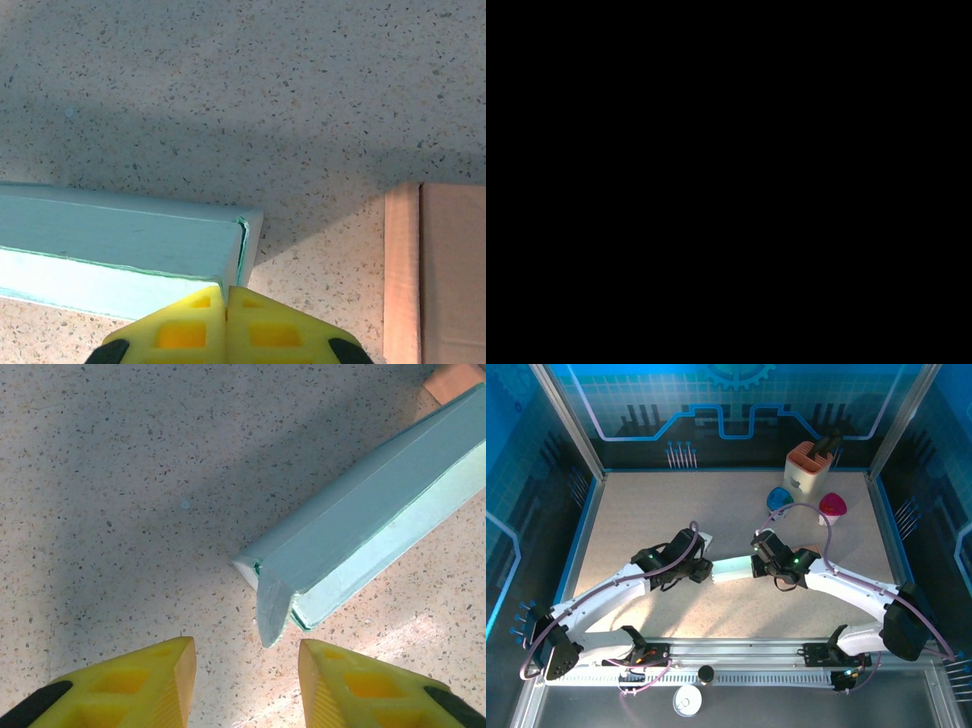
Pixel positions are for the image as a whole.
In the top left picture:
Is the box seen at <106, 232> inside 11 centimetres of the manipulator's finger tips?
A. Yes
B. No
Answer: A
